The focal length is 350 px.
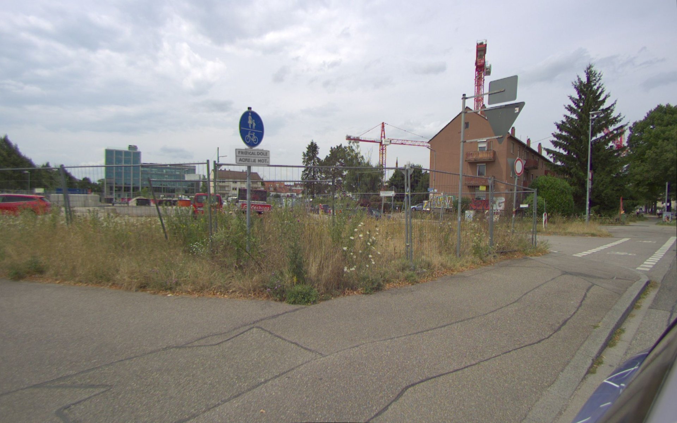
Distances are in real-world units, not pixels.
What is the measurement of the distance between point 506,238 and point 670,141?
58636 millimetres

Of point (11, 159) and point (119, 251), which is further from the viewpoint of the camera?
point (11, 159)

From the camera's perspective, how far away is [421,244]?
7518 mm

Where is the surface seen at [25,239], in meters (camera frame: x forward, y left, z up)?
(6.49, 5.72, -0.57)

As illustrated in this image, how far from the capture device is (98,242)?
5.84 m

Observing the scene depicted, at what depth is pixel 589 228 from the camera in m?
20.3

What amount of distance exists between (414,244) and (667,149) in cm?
5862

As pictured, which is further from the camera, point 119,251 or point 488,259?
point 488,259

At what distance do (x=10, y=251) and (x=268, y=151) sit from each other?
4.56 meters

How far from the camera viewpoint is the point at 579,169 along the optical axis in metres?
41.1

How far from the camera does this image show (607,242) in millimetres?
15399

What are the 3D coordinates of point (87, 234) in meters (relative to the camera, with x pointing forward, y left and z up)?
(6.21, 4.38, -0.46)

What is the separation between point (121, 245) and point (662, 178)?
66.9 meters

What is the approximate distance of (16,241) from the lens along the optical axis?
6.53 meters

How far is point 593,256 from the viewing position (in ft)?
35.1

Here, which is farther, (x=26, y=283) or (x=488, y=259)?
(x=488, y=259)

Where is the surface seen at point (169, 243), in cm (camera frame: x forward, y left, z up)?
(652, 306, -64)

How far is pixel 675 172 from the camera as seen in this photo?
46.6m

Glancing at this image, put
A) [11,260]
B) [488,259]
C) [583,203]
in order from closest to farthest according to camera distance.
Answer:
[11,260] → [488,259] → [583,203]

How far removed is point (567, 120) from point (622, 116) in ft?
18.6

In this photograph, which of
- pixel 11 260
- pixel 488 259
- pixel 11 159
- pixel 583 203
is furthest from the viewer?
pixel 11 159

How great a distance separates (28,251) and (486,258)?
30.7 feet

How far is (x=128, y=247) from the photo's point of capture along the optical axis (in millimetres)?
6524
